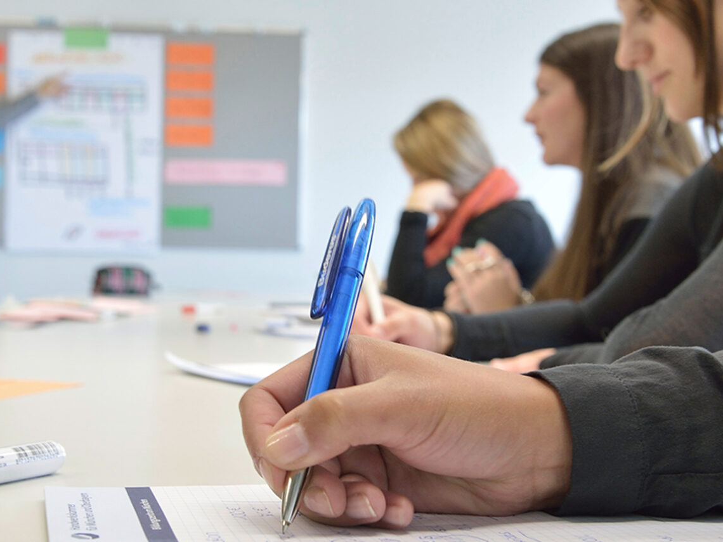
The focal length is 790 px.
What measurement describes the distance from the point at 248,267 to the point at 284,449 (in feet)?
11.2

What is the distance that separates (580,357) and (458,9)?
3146 millimetres

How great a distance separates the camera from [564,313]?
118cm

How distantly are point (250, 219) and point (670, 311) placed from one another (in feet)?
10.3

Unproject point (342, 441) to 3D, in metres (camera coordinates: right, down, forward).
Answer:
(-0.01, 0.07, 0.33)

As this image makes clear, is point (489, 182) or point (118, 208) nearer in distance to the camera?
point (489, 182)

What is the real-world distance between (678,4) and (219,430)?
57cm

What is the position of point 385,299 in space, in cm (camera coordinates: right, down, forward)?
(4, 4, 120)

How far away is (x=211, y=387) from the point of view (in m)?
0.76

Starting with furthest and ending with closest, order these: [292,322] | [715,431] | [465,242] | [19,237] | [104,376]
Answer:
[19,237]
[465,242]
[292,322]
[104,376]
[715,431]

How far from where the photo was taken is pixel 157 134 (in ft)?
12.0

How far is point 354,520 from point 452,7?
143 inches

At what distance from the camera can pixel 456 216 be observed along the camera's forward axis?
2335mm

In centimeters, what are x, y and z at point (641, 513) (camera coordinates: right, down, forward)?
(14, 12, 40)

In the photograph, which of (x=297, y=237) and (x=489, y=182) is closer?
(x=489, y=182)

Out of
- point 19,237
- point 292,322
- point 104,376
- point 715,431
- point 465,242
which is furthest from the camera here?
point 19,237

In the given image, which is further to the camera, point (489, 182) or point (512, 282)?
point (489, 182)

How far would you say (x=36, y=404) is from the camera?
0.64 metres

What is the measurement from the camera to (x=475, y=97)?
371 centimetres

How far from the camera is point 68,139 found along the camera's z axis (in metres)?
3.64

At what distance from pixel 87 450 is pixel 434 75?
341 centimetres

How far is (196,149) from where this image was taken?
3675 millimetres

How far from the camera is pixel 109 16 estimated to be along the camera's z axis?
12.0 ft
